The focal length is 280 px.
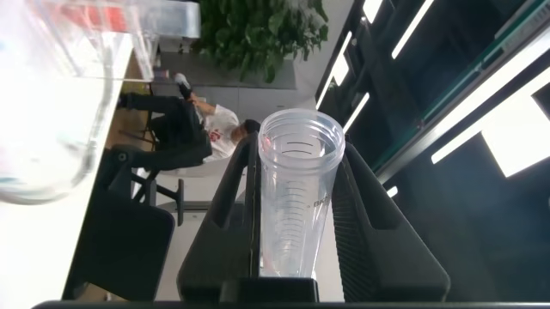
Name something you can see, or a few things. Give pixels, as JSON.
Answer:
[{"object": "tube", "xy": [296, 197]}]

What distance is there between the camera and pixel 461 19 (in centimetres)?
314.4

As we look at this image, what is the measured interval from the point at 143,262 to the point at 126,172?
11.29 inches

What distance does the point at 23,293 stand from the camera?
20.8 centimetres

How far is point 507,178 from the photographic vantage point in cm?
262.8

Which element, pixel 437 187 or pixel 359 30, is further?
pixel 359 30

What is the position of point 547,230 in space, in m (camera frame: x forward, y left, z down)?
(2.538, -2.527, 0.669)

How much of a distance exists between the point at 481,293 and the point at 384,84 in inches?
120.71

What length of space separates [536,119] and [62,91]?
3.270 metres

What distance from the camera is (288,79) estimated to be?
3.476 metres

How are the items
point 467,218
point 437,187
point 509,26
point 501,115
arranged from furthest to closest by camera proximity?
point 437,187
point 467,218
point 501,115
point 509,26

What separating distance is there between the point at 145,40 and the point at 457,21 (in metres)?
3.971

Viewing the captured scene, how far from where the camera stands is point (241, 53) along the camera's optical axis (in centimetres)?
280.7

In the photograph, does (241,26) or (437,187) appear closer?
(241,26)

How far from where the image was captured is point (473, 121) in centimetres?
304.0

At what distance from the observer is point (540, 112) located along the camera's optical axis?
2348 millimetres

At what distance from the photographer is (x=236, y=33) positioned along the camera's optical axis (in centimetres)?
265.6

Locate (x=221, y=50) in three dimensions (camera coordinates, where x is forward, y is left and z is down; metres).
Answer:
(2.754, 0.510, -1.066)
